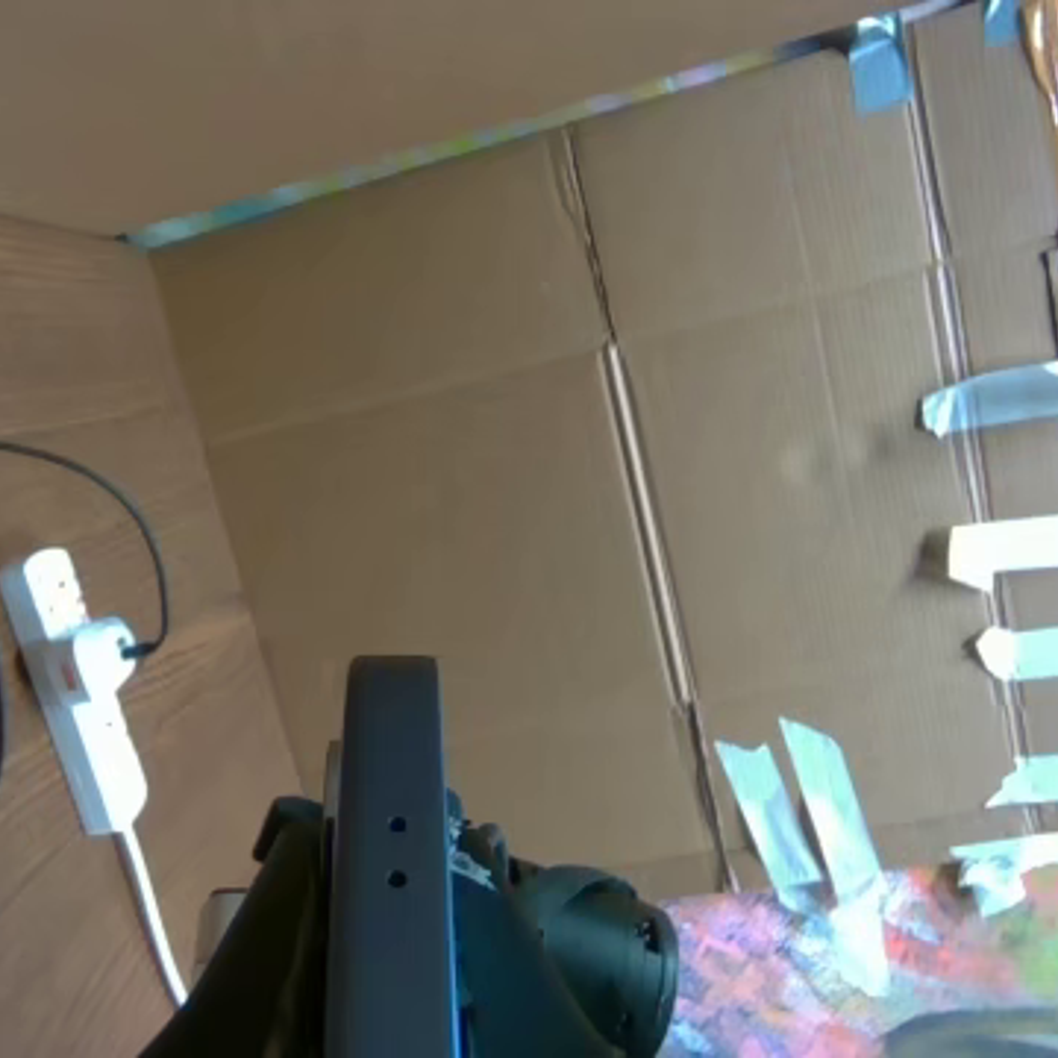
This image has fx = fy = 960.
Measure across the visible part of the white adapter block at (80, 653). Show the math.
True span ≈ 20.6 cm
Opposite edges: (44, 550), (137, 813)
Span in pixels = √((137 - 44)² + (813 - 550)²) = 279 px
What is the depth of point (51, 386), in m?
0.767
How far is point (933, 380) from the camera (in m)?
0.890
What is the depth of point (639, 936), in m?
0.312
